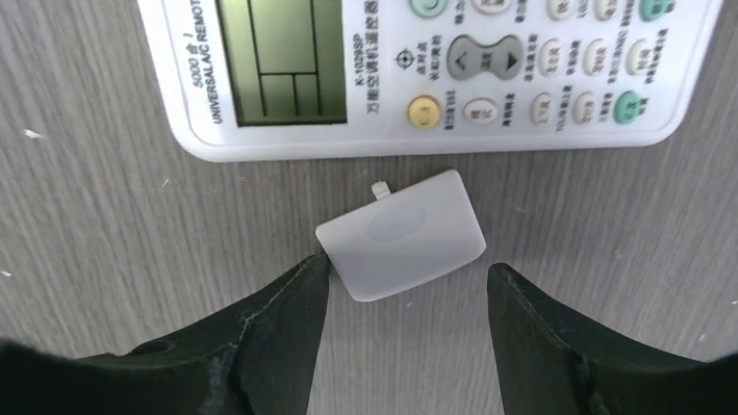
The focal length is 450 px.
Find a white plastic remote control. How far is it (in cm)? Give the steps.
Position in the image: (325, 61)
Opposite edges: (154, 63), (701, 63)
Span in pixels = 701 - 154 = 547 px
Actual span ≈ 12.9 cm
Distance from the camera = focal length * actual span / span in pixels = 450 * 12.9 / 547 = 10.6 cm
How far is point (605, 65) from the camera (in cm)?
10.7
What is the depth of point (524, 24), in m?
0.10
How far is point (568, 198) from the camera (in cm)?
15.4
